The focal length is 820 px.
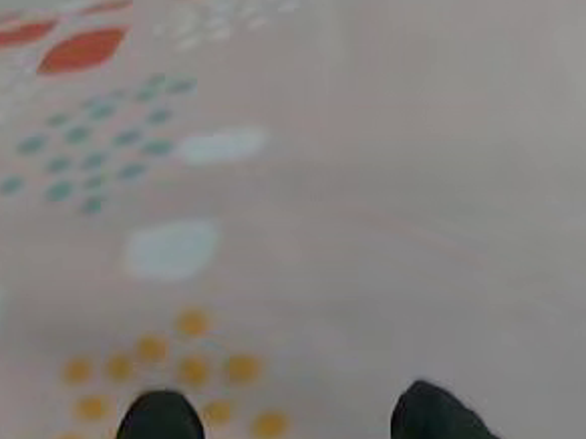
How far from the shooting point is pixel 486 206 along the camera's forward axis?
0.659ft

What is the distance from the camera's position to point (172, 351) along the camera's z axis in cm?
18.7

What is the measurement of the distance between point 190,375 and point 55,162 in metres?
0.093

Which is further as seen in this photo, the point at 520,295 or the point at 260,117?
the point at 260,117

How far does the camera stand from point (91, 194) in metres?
0.229

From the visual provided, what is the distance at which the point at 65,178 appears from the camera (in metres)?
0.236

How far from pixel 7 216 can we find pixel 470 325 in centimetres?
13.2

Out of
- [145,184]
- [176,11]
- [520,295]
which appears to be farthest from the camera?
[176,11]

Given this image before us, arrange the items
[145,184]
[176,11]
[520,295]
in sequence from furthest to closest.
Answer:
1. [176,11]
2. [145,184]
3. [520,295]

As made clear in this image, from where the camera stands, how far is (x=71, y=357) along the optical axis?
0.191 metres

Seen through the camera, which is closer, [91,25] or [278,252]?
[278,252]

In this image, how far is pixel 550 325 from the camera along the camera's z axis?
0.176 metres

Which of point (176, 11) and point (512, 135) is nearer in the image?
point (512, 135)

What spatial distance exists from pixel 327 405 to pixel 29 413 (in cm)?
6.9

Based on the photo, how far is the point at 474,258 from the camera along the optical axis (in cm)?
19.1

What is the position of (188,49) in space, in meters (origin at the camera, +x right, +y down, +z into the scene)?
(-0.036, -0.058, 0.284)

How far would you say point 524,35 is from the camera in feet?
0.823

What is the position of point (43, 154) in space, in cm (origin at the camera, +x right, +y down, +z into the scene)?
(-7.6, -2.0, 24.7)

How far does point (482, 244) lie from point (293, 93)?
0.276 feet

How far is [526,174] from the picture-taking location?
0.677 feet

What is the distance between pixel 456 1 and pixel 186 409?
20.6cm

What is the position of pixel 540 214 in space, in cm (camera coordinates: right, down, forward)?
(5.8, -0.1, 19.7)

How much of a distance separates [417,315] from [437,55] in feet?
0.323
